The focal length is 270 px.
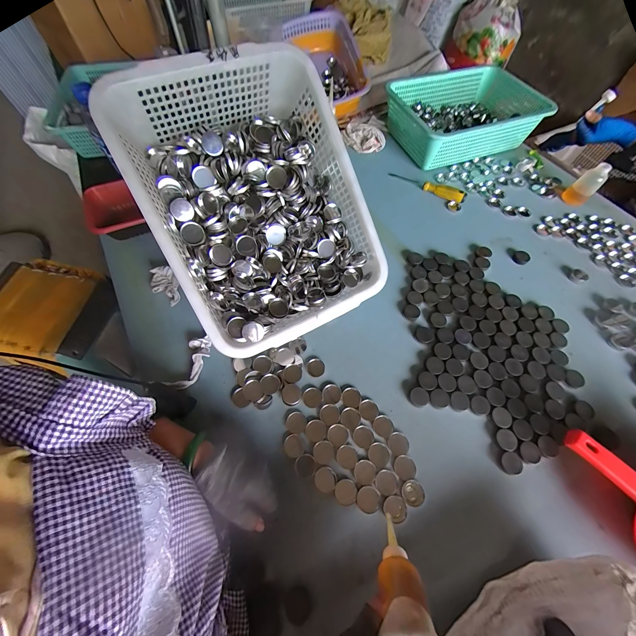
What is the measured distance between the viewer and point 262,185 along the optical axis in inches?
19.22

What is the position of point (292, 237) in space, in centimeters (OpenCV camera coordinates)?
(-4.8, -14.9, 50.5)

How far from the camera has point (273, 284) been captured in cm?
50.1

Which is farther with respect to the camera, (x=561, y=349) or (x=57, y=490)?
(x=561, y=349)

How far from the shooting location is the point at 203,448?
0.380 metres

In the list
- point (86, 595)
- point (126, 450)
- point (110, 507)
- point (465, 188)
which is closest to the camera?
point (86, 595)

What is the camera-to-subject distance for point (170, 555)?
0.227 metres

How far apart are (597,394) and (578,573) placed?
293 mm

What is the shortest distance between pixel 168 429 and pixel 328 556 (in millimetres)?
287

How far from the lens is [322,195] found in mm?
533

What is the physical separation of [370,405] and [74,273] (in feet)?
3.143

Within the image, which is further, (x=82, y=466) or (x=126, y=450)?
(x=126, y=450)

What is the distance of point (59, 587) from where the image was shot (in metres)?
0.164

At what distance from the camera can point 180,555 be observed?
23.7 cm

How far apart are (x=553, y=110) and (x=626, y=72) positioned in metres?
1.232

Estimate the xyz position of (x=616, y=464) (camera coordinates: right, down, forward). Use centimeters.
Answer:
(42.3, 20.7, 38.5)

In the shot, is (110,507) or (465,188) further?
(465,188)

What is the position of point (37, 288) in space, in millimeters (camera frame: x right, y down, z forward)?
(-839, -89, 814)

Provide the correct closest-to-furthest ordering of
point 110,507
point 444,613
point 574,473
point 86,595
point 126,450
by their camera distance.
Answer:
1. point 86,595
2. point 110,507
3. point 126,450
4. point 444,613
5. point 574,473

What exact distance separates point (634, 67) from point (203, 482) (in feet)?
7.625

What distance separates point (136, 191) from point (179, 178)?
9.4 cm

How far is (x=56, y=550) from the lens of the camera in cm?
17.2

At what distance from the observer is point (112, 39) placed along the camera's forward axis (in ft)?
3.097
